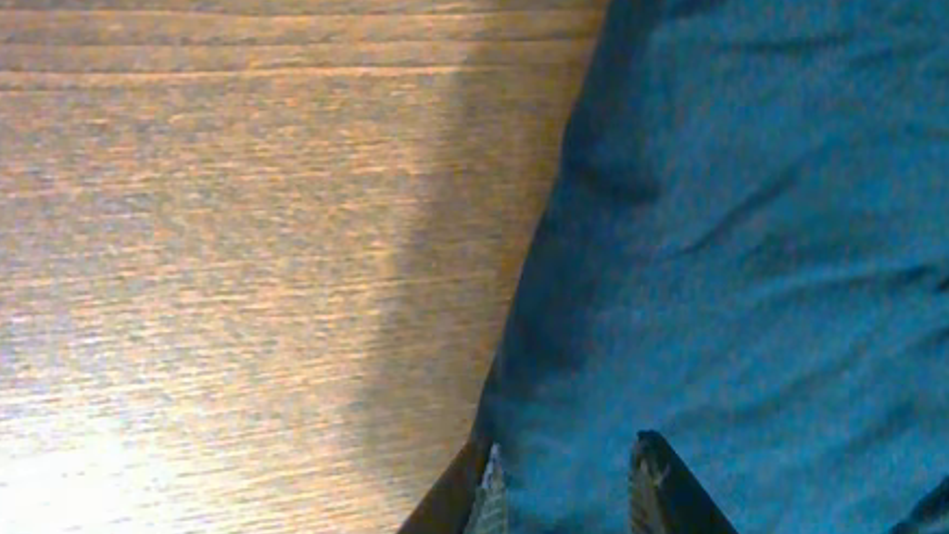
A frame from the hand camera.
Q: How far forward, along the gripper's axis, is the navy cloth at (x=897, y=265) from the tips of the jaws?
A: 4.0in.
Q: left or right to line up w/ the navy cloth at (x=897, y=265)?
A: Right.
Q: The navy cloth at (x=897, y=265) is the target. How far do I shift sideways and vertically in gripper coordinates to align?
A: Right 3.6in / down 1.1in.
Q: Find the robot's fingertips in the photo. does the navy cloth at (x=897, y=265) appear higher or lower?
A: Higher.
